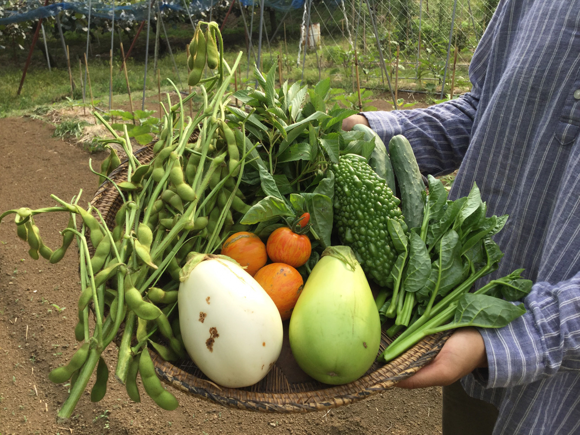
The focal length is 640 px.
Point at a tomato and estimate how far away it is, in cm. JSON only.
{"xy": [281, 286], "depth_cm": 72.5}
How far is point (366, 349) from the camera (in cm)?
66.4
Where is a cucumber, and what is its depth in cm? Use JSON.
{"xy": [408, 181], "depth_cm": 86.1}
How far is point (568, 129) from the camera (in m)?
0.734
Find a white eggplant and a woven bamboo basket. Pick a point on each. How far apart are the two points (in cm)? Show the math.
White eggplant: at (228, 322), depth ≈ 64.7 cm
Woven bamboo basket: at (285, 370), depth ≈ 70.3 cm
Difference in the image plane ≈ 8.5 cm
Depth difference = 70.3 - 64.7 = 5.6 cm
Straight-line distance = √(difference in the image plane² + depth difference²) = √(8.5² + 5.6²) = 10.2 cm
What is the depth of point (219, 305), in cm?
65.3
